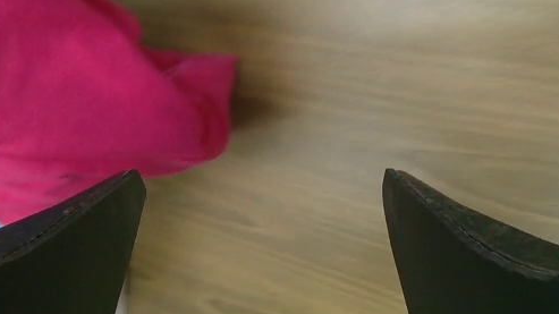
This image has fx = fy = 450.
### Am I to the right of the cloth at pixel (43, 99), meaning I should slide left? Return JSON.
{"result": true}

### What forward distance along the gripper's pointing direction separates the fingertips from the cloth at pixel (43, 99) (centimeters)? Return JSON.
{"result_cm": 4.1}

